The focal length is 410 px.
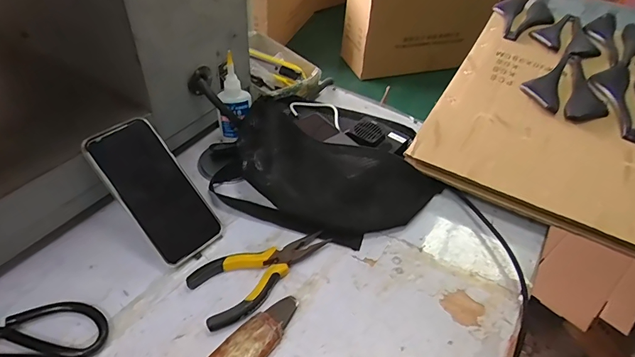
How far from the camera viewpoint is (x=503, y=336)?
1.341ft

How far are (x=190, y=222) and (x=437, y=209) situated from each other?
30.9 centimetres

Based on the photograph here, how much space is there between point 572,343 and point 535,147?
77.4cm

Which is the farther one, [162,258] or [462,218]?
[462,218]

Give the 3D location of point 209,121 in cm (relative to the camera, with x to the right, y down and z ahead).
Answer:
(-15.1, -7.9, 57.1)

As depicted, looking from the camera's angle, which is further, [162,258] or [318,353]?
[162,258]

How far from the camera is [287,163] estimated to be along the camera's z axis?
48.1cm

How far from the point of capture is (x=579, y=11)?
1.22 meters

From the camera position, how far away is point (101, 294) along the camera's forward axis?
414 mm

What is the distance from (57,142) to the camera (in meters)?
0.45

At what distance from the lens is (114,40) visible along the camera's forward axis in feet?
1.47

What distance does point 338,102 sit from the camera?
687mm

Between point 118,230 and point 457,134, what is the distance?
0.47 meters

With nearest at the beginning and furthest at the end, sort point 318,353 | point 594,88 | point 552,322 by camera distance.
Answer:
1. point 318,353
2. point 594,88
3. point 552,322

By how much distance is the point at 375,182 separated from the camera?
0.50 meters

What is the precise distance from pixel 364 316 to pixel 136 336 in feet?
0.73

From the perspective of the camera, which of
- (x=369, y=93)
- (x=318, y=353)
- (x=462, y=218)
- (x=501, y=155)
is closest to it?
(x=318, y=353)

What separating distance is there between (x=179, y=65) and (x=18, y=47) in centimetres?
26.4

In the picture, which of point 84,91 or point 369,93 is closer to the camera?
point 84,91

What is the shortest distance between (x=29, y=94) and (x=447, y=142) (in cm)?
54.5

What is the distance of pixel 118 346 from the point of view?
379 mm

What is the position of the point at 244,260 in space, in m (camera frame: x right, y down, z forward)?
(-0.078, 0.088, 0.437)

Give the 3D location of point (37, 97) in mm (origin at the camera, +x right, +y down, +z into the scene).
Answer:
(-344, -99, 502)
